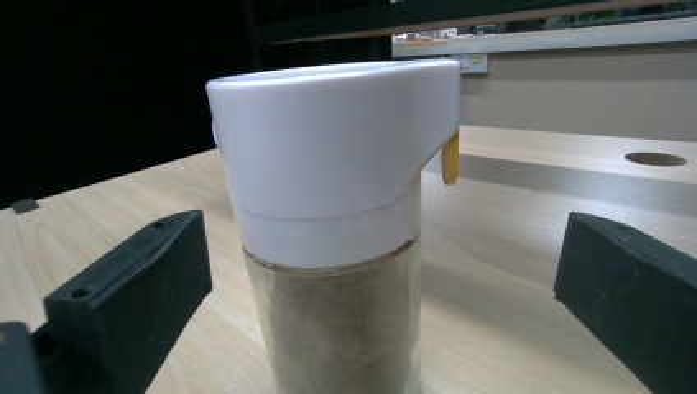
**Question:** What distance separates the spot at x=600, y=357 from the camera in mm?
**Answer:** 185

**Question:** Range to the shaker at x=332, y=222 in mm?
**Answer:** 102

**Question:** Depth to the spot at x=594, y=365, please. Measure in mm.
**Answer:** 181

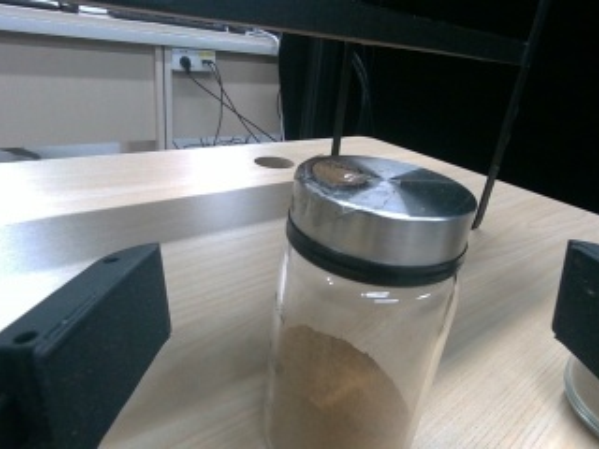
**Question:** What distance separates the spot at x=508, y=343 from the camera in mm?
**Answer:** 262

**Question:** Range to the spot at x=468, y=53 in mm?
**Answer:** 324

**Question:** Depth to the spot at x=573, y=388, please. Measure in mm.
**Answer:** 207

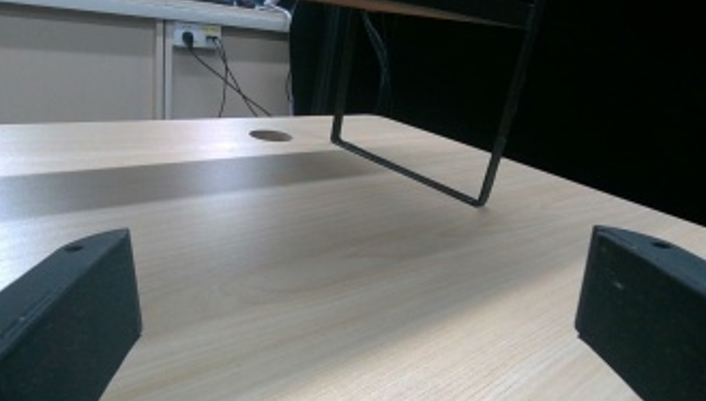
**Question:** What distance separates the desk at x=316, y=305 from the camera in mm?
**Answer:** 270

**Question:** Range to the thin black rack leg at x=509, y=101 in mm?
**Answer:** 415

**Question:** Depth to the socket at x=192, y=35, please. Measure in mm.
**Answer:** 1606

